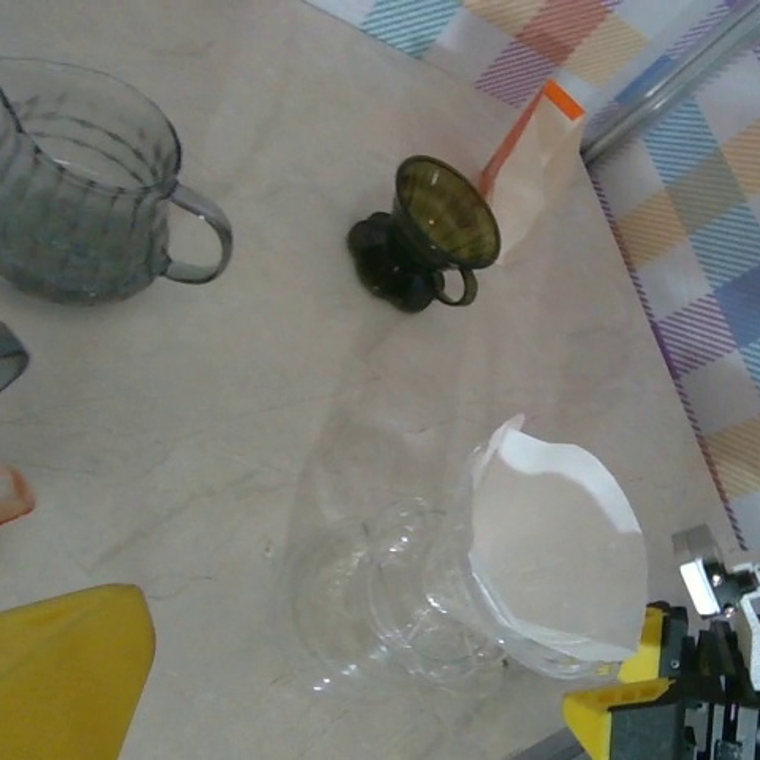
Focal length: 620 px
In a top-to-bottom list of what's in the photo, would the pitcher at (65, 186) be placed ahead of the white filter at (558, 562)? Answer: yes
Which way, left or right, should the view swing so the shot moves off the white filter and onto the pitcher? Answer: left
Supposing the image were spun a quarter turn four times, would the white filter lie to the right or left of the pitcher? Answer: right
